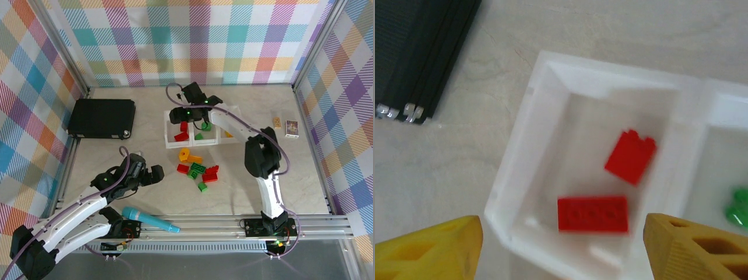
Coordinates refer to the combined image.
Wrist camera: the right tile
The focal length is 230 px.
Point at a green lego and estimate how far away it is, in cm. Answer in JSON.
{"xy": [738, 206], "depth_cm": 17.7}
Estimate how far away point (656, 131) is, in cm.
21.5
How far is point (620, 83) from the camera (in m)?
0.18
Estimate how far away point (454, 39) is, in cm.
28.9
